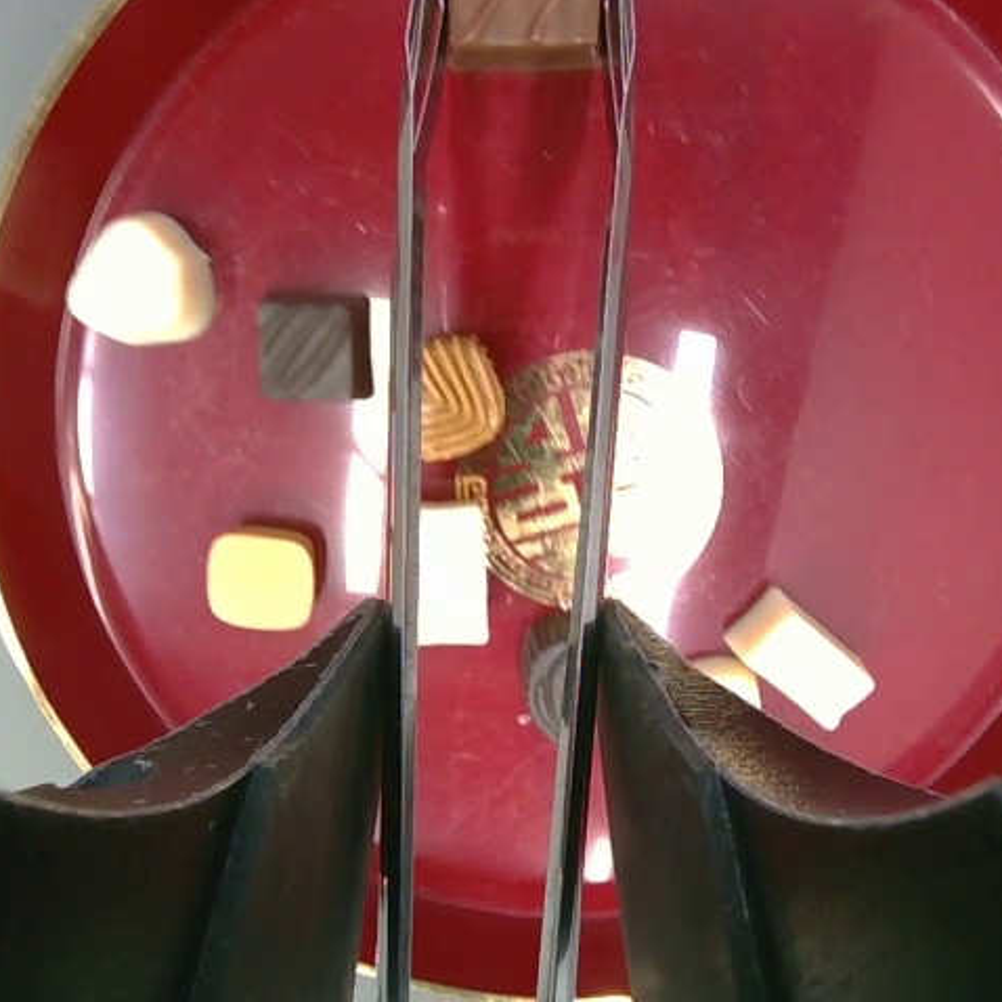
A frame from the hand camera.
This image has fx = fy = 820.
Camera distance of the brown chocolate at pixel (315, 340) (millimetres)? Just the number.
195
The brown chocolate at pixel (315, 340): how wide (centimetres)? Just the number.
2.5
